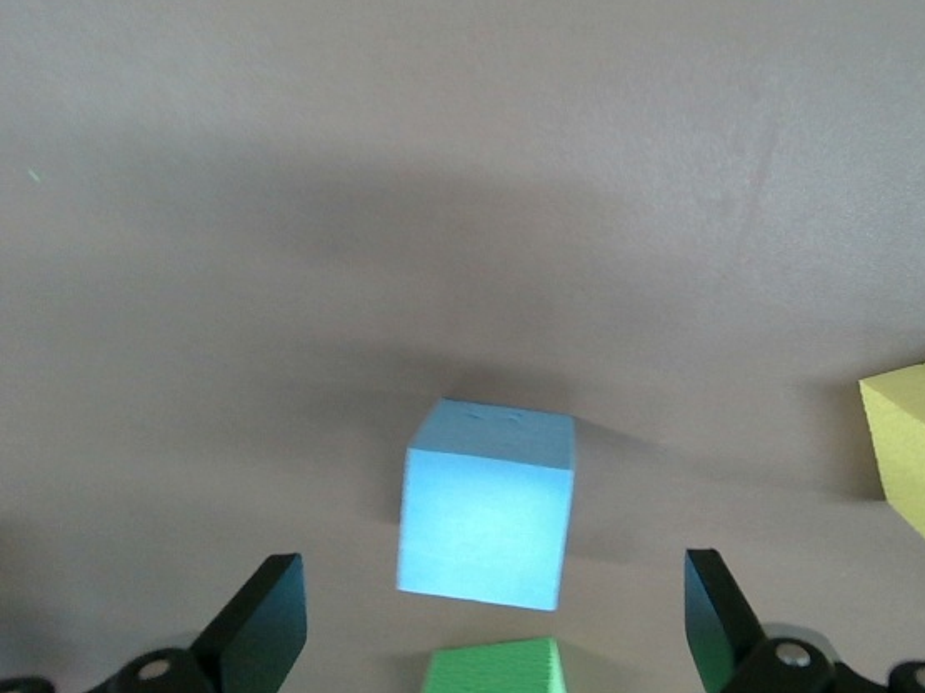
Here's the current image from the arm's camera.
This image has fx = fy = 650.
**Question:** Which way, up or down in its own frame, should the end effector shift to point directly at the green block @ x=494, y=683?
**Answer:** down

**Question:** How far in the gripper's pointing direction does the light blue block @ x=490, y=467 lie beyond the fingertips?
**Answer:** roughly 7.1cm

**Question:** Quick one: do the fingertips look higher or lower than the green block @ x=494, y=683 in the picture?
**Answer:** higher

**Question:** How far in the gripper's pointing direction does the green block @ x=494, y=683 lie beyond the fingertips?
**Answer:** roughly 11.4cm

